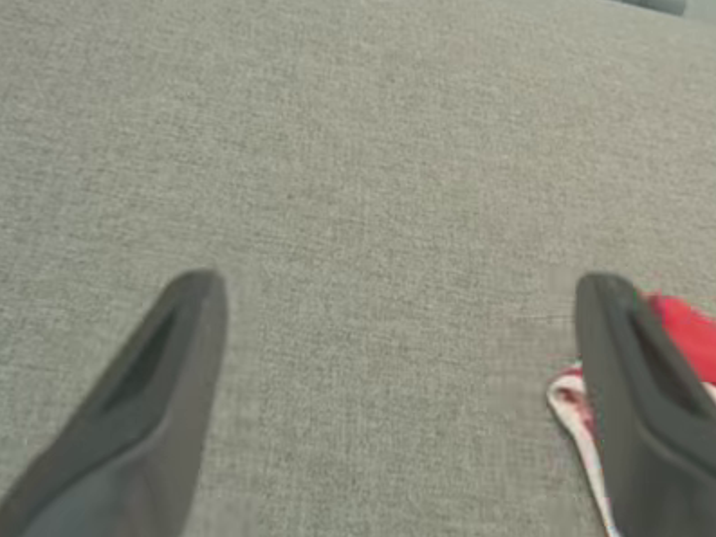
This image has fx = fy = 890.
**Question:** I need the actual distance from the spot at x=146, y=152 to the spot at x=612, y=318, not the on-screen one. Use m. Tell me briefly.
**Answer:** Around 0.197 metres.

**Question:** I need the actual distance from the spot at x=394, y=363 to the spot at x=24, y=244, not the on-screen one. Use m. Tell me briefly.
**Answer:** Around 0.103 metres.

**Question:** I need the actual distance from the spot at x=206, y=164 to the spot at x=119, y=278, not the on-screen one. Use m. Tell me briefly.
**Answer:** Around 0.053 metres.

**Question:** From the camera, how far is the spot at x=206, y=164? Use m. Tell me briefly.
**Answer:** 0.269 metres from the camera.

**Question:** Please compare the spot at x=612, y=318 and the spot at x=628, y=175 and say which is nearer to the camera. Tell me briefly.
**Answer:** Going with the spot at x=612, y=318.

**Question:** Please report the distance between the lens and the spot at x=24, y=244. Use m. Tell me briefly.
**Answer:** The depth is 0.234 metres.

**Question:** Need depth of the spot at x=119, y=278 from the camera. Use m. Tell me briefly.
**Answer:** It's 0.233 metres away.

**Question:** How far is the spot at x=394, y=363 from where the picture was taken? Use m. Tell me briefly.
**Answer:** About 0.234 metres from the camera.

